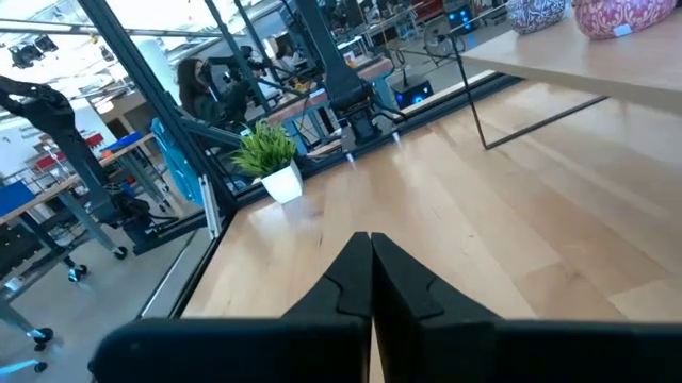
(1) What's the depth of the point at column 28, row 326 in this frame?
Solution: approximately 2.82 metres
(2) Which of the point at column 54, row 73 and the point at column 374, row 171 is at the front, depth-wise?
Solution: the point at column 374, row 171
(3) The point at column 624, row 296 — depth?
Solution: approximately 0.24 metres
